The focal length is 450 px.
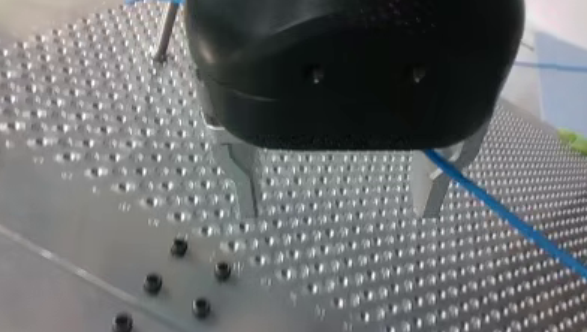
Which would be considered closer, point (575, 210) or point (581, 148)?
point (575, 210)

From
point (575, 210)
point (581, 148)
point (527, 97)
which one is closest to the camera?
point (575, 210)

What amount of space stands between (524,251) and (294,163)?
0.256m

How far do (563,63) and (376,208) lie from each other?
3.160 ft

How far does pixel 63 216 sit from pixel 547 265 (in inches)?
17.25

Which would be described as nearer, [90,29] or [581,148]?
[90,29]

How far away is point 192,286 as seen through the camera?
264 millimetres

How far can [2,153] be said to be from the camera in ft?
0.918

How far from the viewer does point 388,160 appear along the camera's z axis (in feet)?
1.567

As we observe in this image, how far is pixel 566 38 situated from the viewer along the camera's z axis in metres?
1.266

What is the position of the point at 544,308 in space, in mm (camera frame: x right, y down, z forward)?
(222, 127, 395)

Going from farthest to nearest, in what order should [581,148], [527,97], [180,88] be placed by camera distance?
[527,97]
[581,148]
[180,88]

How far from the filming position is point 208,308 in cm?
25.4

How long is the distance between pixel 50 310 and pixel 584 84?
1170 mm

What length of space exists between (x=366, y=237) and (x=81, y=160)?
21.6cm

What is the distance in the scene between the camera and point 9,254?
9.20 inches

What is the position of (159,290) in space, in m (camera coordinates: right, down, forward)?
(-0.075, 0.070, 0.253)

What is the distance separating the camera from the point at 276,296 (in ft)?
0.931

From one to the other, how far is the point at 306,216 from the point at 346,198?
56 millimetres

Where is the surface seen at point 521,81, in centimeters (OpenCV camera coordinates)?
(50.8, -18.8, 101.3)

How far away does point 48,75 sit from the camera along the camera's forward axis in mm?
351

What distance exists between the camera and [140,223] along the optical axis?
0.283 metres

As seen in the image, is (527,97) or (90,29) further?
(527,97)
